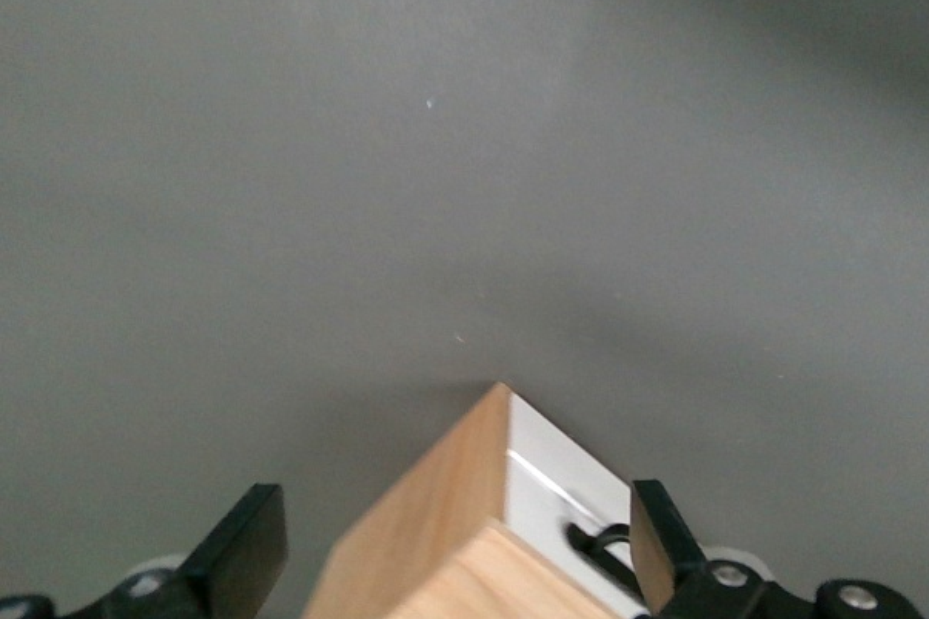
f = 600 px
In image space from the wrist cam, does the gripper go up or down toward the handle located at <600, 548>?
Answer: down
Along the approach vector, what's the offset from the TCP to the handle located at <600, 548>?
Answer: 0.236 m
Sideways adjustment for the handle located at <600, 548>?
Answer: 0.080 m to the right
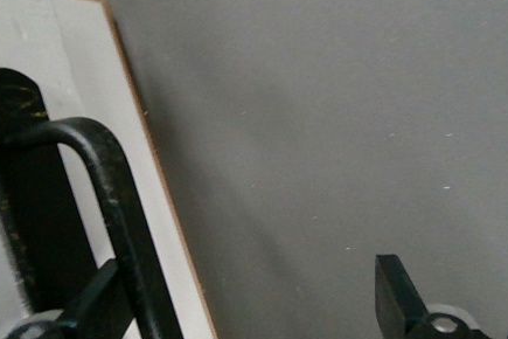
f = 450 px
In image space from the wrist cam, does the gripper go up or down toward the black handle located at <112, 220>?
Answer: up
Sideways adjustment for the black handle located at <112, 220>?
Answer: 0.038 m to the left
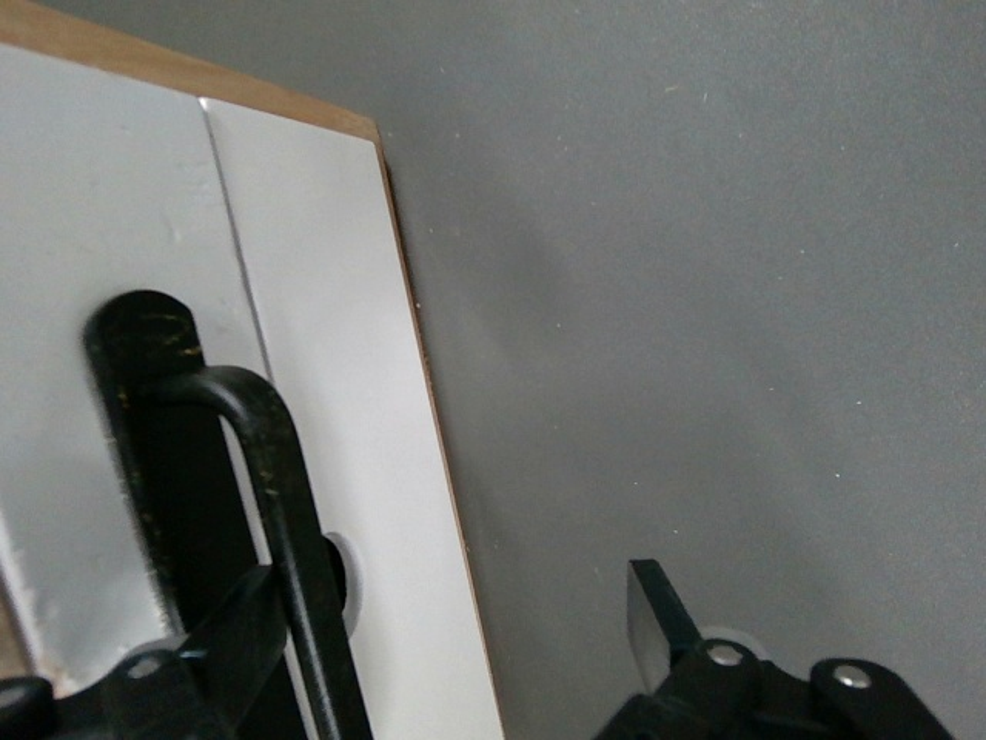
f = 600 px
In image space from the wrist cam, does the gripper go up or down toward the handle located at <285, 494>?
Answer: up
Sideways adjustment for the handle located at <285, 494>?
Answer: 0.036 m to the left
